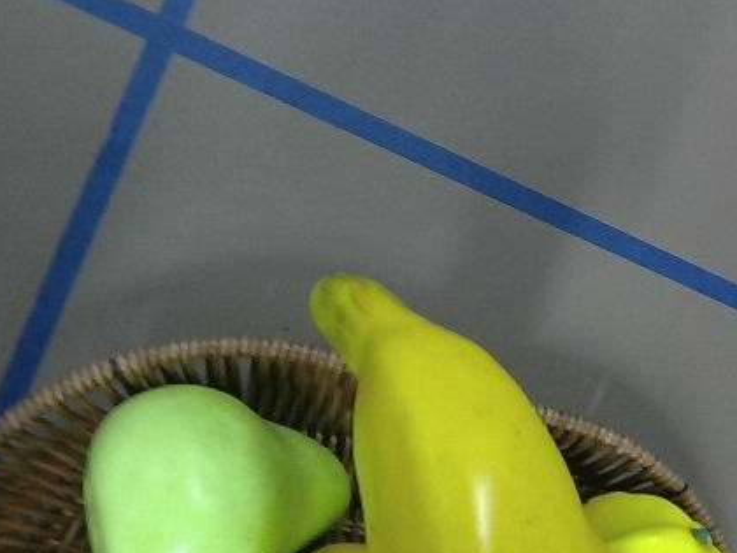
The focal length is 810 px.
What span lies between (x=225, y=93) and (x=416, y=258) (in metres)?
0.10

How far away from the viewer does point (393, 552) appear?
14.2 cm

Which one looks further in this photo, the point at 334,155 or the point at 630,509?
the point at 334,155

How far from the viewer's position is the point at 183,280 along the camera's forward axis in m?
0.31

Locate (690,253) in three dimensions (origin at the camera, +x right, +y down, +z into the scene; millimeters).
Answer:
(139, -10, 340)

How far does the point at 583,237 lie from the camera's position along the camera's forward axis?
333 mm

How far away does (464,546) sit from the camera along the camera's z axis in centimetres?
13.2

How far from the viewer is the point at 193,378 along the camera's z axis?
279 mm

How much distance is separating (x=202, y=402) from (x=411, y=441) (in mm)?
126

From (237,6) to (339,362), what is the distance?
5.51 inches

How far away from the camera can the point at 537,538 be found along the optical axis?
0.433ft

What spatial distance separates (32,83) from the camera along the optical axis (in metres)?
0.30

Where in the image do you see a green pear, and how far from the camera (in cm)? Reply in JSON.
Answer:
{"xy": [204, 506], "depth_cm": 23.8}

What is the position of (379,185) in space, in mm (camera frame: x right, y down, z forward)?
(5, -36, 318)

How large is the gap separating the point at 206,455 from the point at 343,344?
83 millimetres

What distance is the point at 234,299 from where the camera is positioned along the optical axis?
12.35 inches

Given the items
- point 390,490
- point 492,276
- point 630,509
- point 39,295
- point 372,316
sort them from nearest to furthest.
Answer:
point 390,490 < point 372,316 < point 630,509 < point 39,295 < point 492,276

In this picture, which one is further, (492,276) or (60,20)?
(492,276)
